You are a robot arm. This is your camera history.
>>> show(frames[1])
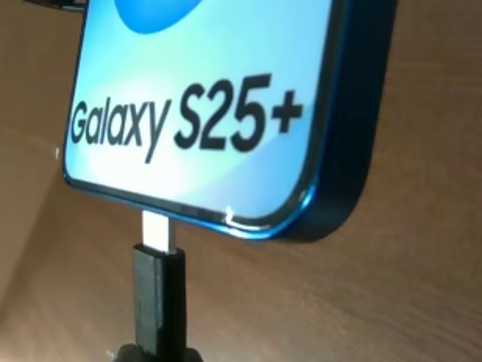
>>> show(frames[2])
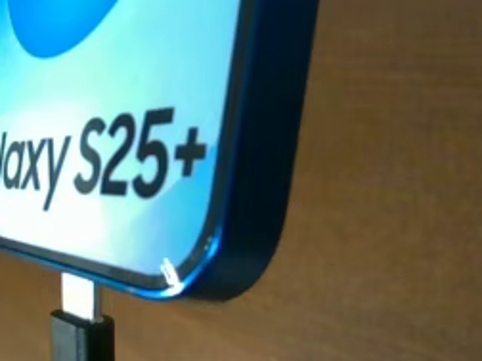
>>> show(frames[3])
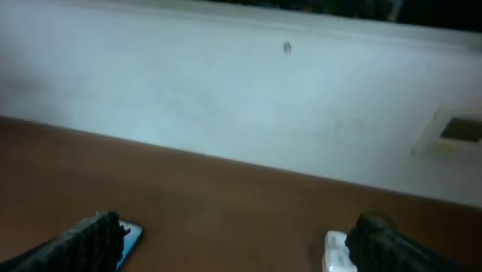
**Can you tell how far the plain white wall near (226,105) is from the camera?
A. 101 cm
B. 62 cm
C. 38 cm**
B

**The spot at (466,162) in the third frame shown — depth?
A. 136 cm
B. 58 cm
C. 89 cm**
B

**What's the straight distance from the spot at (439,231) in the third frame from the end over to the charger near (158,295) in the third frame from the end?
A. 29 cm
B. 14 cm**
A

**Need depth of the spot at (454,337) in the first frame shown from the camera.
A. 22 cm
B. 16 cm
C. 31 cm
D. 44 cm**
C

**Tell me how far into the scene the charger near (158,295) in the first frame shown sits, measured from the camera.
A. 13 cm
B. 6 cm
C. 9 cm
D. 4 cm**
C

